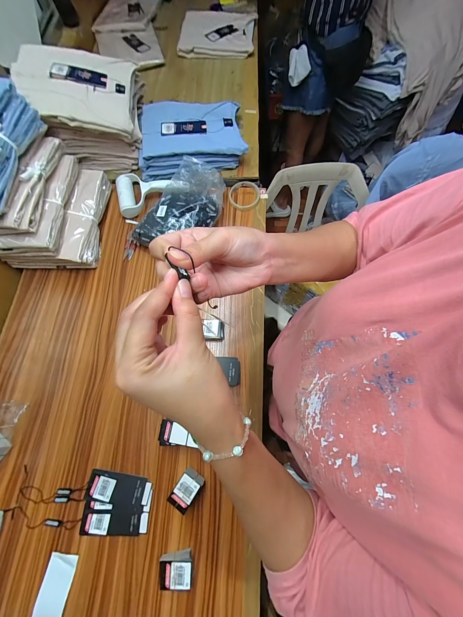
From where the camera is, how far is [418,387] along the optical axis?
0.18 meters

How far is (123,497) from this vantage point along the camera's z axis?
0.45m

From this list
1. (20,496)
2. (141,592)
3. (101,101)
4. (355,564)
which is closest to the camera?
(355,564)

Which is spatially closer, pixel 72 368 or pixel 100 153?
pixel 72 368

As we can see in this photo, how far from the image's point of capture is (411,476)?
0.16 metres

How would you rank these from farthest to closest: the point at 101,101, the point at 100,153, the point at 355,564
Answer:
the point at 100,153
the point at 101,101
the point at 355,564

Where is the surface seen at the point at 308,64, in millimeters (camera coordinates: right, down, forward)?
(309, -977, 958)

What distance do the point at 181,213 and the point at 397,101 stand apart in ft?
4.29

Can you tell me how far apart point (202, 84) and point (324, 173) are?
0.53 metres

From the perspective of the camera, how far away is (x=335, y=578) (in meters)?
0.20

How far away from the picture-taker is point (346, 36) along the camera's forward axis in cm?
92.9

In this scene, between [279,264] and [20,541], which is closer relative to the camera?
[279,264]

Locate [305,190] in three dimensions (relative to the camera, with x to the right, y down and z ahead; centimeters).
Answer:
(27.5, -44.1, 89.1)

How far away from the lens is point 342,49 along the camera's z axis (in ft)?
3.00

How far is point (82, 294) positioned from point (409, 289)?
0.64 m

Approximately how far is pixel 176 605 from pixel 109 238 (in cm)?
75.6

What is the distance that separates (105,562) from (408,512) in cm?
53.0

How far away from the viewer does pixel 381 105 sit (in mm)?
1150

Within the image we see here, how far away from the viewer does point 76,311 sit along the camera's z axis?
571 mm

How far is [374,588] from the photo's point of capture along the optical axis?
0.17 metres

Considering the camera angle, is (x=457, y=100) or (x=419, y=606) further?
(x=457, y=100)

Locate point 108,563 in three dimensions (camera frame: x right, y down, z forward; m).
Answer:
(-0.217, 0.448, 0.421)

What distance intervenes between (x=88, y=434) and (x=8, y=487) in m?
0.17
